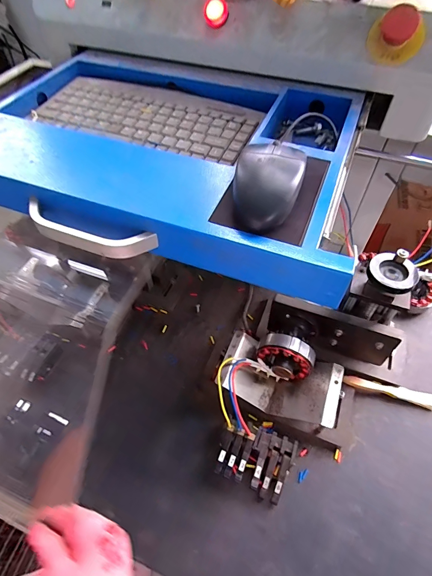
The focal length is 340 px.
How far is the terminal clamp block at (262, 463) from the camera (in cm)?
49.4
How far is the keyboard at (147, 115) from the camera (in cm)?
43.0
